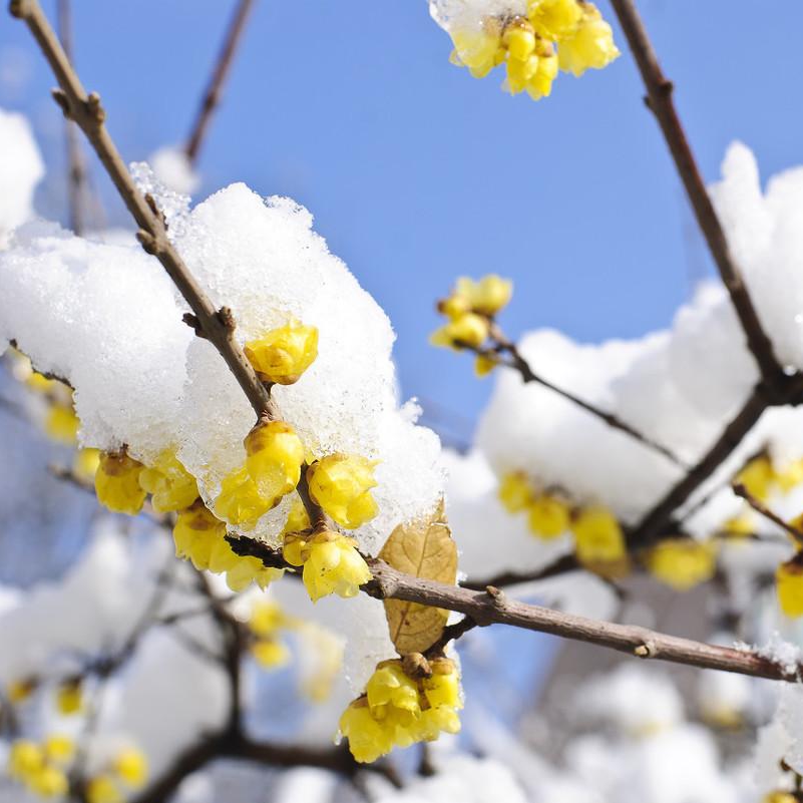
<question>How wide must the gripper open to fit around the brown withered leaf at (426, 563) (mm)? Just the number.</question>
<answer>25</answer>
<question>Let me know the length of the brown withered leaf at (426, 563). I need it in mm. Just the number.</question>
<answer>50</answer>
<question>Let me know the depth of the brown withered leaf at (426, 563). I need it in mm. Just the number.</question>
<answer>512</answer>
